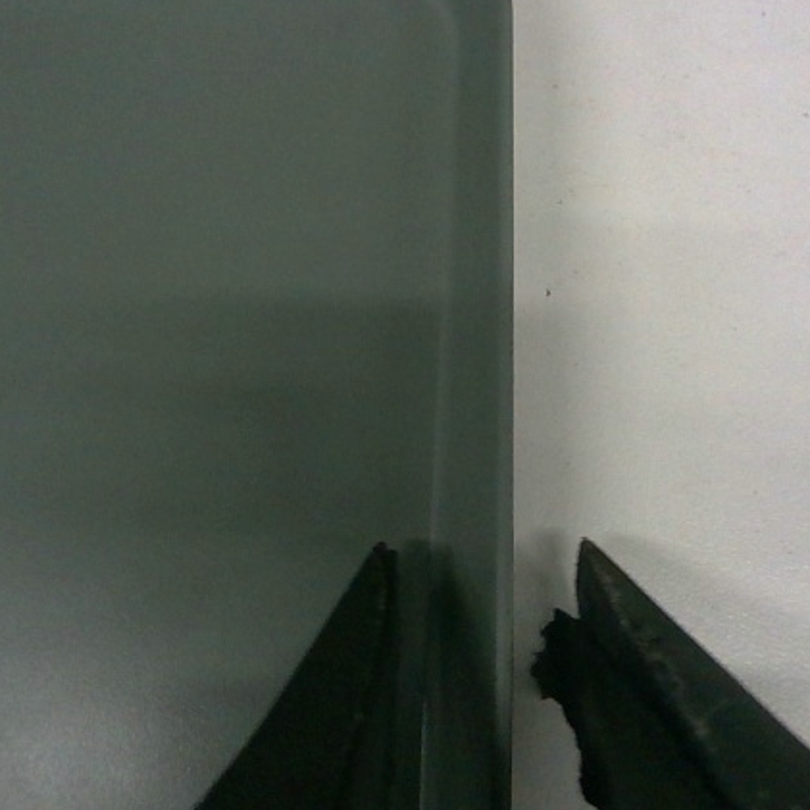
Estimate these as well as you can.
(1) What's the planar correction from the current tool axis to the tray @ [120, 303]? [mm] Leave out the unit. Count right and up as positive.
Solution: (-54, +22)
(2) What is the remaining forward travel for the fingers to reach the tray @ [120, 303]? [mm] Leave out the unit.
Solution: 35
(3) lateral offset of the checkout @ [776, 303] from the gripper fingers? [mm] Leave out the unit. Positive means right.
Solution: +50
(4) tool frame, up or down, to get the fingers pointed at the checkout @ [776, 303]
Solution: up
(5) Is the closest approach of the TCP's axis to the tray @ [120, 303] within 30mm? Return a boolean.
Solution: false
